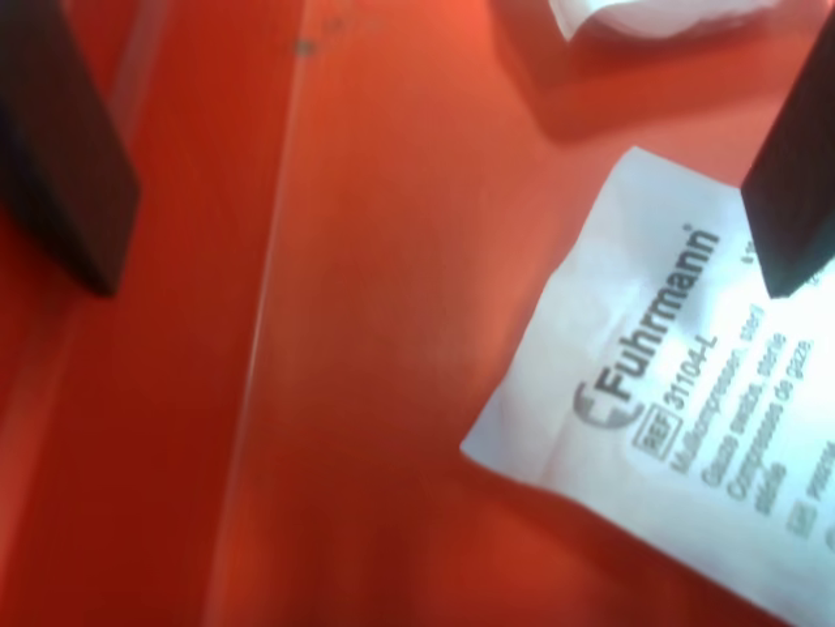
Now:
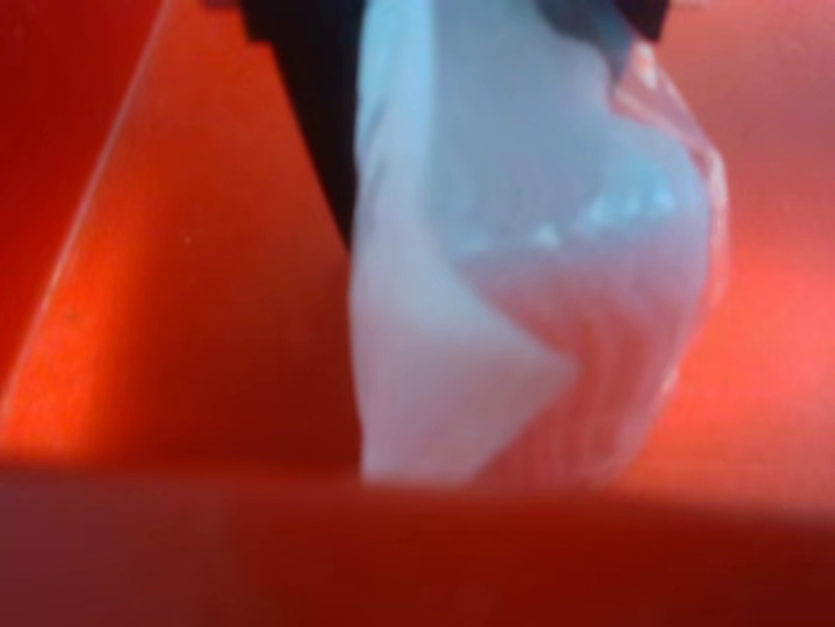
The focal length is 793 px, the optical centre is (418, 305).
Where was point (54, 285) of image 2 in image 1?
[238, 449]
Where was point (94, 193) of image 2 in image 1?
[255, 360]
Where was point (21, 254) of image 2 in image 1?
[218, 432]
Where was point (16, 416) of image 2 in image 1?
[230, 572]
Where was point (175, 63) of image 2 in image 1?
[302, 229]
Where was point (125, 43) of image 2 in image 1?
[262, 218]
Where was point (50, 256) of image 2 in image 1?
[232, 425]
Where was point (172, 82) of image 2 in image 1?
[303, 249]
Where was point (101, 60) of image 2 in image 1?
[250, 242]
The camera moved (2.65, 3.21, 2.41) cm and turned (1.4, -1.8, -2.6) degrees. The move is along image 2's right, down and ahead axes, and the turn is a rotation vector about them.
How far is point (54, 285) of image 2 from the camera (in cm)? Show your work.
Match in image 1: (238, 449)
Lens distortion: small
Without the rotation = (238, 449) rotated by (-1.4, 1.8, 2.6) degrees = (256, 460)
Parallax in x = 256 − 54 = 202 px
Pixels from centre = 256 − 418 = -162 px
Depth = (focal length × move right − pixels from centre × move ahead) / parallax = (793 × 2.65 − (-162) × 2.41) / 202 = (2101.45 − (-390.42)) / 202 = 2491.87 / 202 = 12.3 cm
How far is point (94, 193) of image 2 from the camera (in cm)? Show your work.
Match in image 1: (255, 360)
Lens distortion: small
Without the rotation = (255, 360) rotated by (-1.4, 1.8, 2.6) degrees = (278, 372)
Parallax in x = 278 − 94 = 184 px
Pixels from centre = 278 − 418 = -140 px
Depth = (focal length × move right − pixels from centre × move ahead) / parallax = (793 × 2.65 − (-140) × 2.41) / 184 = (2101.45 − (-337.4)) / 184 = 2438.85 / 184 = 13.3 cm
